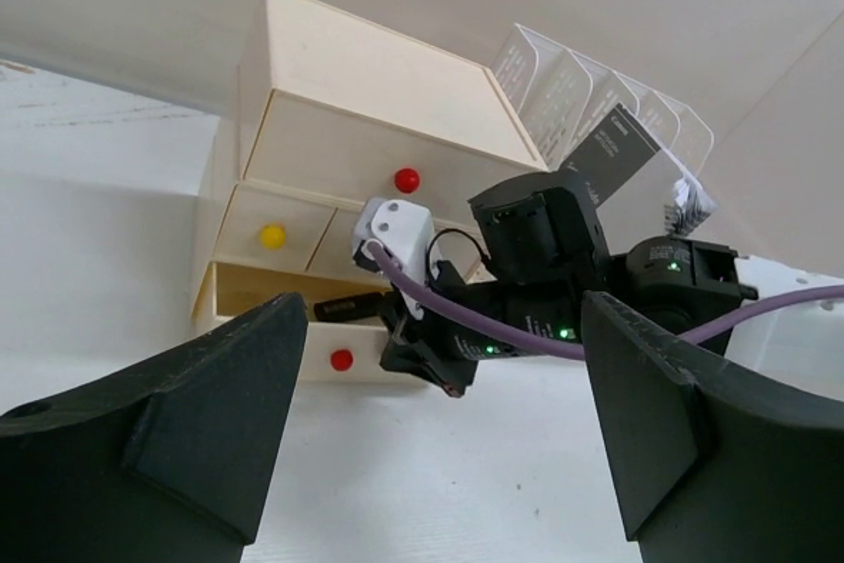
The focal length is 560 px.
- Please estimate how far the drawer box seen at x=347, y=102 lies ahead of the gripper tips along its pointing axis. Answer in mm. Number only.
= 229
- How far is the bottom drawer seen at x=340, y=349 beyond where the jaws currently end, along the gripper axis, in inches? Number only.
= 5.4
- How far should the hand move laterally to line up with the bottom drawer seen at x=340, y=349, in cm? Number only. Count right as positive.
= -9.1
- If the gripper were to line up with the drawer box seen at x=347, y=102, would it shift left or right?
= left
